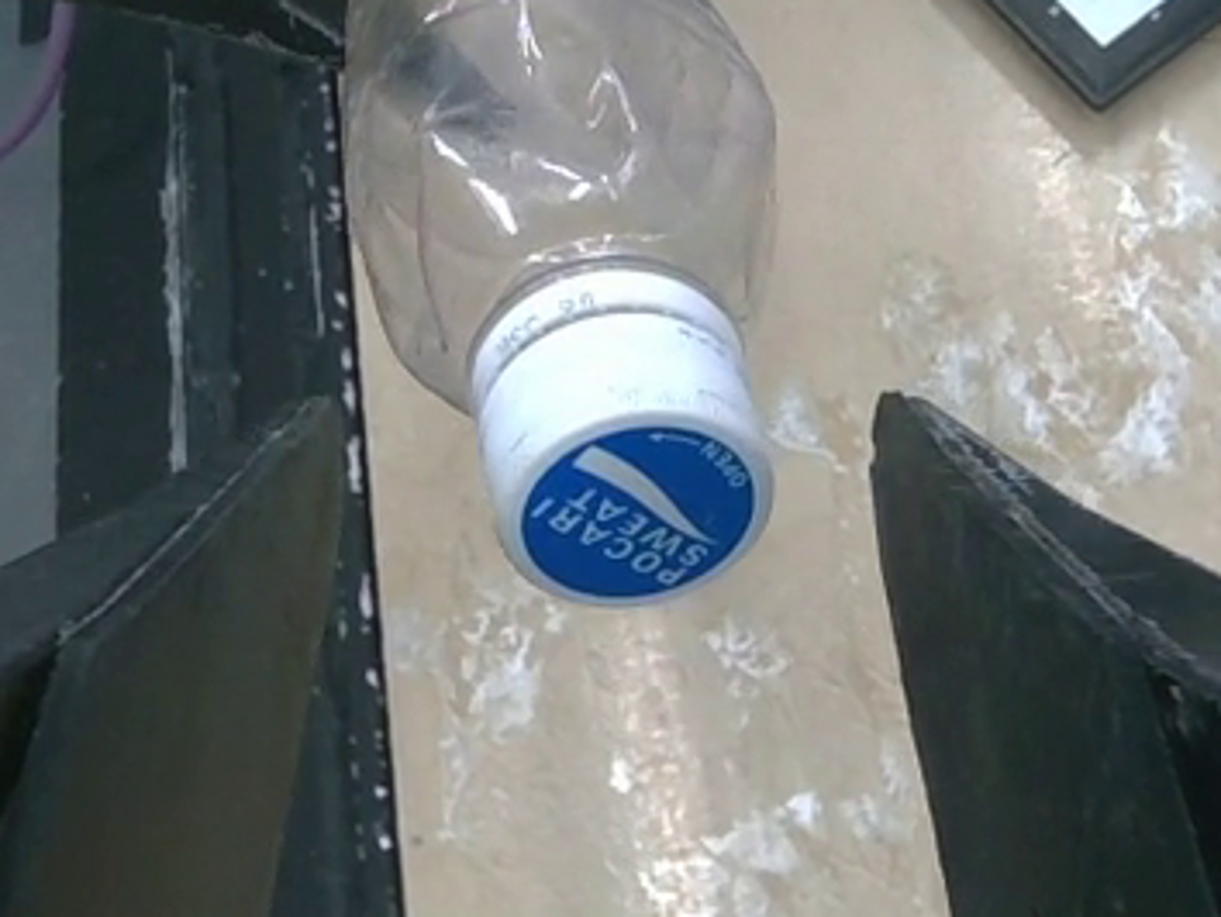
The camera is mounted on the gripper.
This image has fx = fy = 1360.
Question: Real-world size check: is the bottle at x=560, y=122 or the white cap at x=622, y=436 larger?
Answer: The bottle.

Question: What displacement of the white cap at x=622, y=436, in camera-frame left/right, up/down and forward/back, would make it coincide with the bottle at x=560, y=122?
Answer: Left 0.7 cm, up 3.4 cm and forward 2.9 cm.

